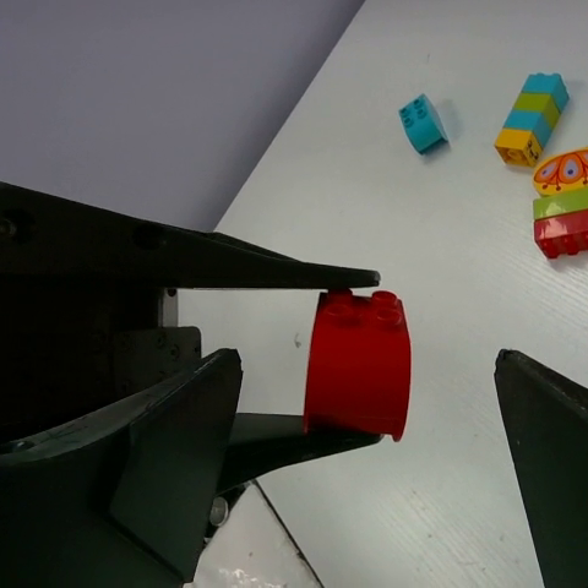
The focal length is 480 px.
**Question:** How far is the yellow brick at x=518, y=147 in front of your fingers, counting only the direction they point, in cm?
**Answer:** 29 cm

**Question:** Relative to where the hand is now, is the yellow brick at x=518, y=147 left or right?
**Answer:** Right

